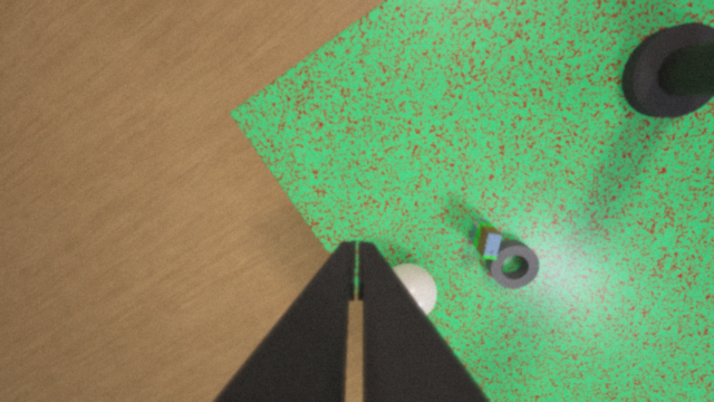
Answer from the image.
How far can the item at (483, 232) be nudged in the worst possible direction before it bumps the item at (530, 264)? approximately 14 millimeters
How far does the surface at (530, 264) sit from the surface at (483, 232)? approximately 80 millimeters
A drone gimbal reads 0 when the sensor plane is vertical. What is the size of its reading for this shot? approximately 74°
